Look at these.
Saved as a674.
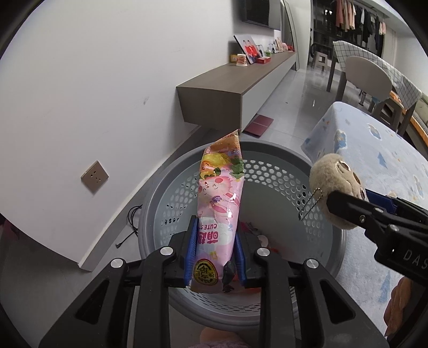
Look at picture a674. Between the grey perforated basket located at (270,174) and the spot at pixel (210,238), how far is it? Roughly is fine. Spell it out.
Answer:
twenty-two centimetres
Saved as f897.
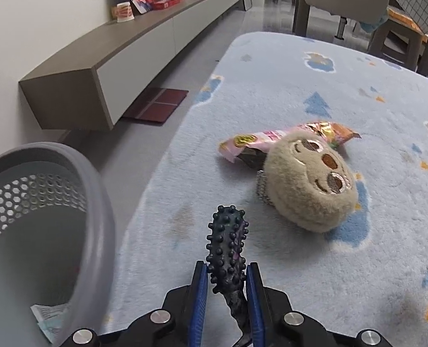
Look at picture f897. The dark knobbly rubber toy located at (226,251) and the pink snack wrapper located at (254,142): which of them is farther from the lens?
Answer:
the pink snack wrapper
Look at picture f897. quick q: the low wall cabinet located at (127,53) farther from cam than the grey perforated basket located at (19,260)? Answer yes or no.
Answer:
yes
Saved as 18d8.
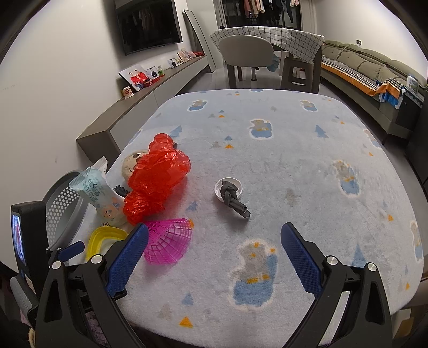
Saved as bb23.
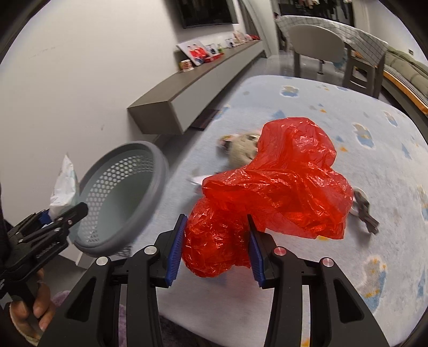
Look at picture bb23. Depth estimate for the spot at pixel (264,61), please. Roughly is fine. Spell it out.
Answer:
two hundred twelve centimetres
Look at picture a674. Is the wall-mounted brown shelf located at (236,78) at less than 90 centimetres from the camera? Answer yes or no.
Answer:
yes
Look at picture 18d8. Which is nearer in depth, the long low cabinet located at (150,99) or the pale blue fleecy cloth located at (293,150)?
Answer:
the pale blue fleecy cloth
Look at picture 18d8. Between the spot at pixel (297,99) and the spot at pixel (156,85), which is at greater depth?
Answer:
the spot at pixel (156,85)
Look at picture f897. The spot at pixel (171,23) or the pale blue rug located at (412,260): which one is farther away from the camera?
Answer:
the spot at pixel (171,23)
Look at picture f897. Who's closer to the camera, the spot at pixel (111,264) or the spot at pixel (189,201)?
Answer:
the spot at pixel (111,264)
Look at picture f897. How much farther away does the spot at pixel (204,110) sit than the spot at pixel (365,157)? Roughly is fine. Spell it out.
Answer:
five centimetres
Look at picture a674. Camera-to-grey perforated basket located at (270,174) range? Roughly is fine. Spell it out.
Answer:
twenty-eight centimetres
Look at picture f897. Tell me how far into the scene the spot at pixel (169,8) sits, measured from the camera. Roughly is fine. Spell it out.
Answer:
one hundred centimetres
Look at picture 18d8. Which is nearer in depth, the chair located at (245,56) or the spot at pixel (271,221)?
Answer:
the spot at pixel (271,221)
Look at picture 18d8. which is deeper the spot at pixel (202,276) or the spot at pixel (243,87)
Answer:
the spot at pixel (243,87)
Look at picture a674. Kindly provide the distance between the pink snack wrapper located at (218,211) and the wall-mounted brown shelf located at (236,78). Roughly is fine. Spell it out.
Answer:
seventy-eight centimetres
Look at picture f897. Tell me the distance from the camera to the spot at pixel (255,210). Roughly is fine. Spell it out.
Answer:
eighteen centimetres
